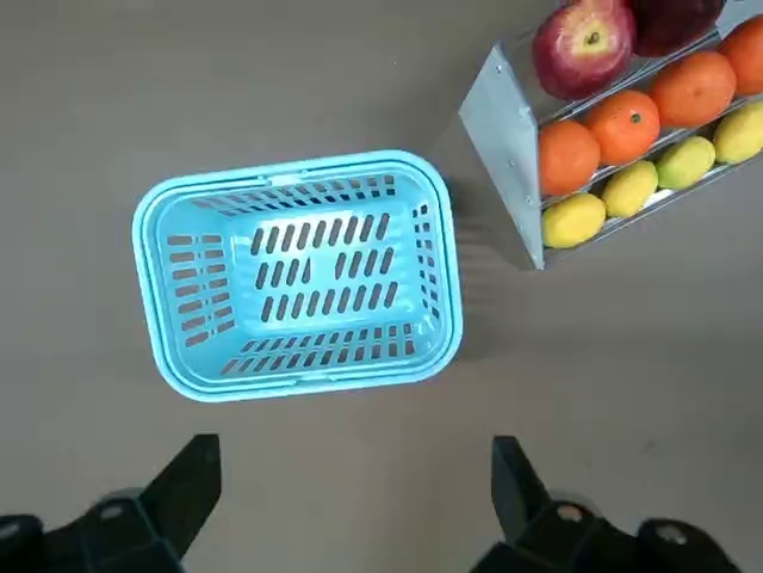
sideways move needed to align with the apple @ column 669, row 24? (Unit: metres) Right: 0.233 metres.
sideways move needed to align with the fruit @ column 584, row 42? (Unit: metres) Right: 0.162 metres.
Say the depth of the apple @ column 669, row 24. (Unit: metres) 0.367 metres.
How far does the hand need to go straight ahead to be even with the fruit @ column 584, row 42? (Unit: metres) 0.236 metres.
